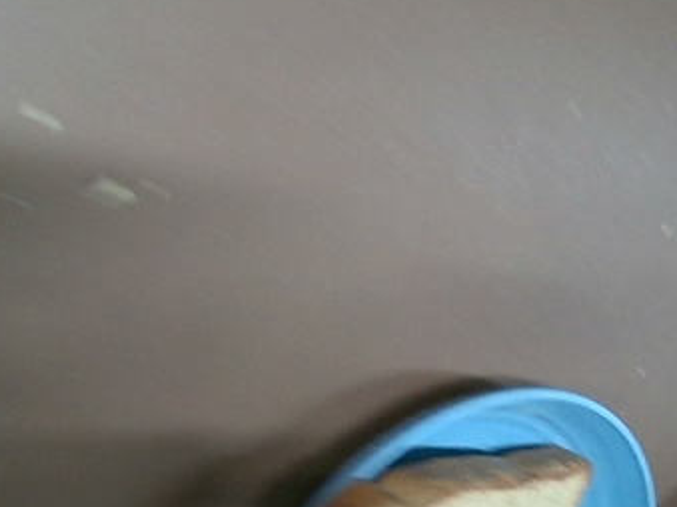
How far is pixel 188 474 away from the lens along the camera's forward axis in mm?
235

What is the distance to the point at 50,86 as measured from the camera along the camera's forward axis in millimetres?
193

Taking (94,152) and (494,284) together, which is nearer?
(94,152)

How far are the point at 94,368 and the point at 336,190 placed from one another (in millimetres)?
91

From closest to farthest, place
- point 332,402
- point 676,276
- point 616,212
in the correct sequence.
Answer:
point 332,402 → point 616,212 → point 676,276

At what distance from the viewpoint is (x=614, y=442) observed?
0.31 meters

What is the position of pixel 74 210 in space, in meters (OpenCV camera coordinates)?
(-0.070, -0.011, 0.202)

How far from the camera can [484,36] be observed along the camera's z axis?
0.26 metres

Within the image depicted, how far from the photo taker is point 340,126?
24.1 centimetres

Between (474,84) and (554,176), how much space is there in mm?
52

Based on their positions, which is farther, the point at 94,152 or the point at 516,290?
the point at 516,290

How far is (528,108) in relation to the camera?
280 millimetres

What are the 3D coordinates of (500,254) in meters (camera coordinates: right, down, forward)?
(0.058, 0.001, 0.287)

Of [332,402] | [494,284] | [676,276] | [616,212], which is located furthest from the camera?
[676,276]

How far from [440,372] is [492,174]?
0.07 meters

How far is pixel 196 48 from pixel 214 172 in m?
0.03

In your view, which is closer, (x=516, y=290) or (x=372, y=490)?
(x=372, y=490)

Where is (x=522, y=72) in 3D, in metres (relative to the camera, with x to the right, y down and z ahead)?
(0.062, -0.061, 0.275)

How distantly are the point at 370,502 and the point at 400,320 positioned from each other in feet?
0.21

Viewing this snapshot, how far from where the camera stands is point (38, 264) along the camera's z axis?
0.654 feet

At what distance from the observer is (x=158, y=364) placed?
0.731 ft

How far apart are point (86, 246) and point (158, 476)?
0.247 feet

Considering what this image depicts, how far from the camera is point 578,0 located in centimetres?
28.2
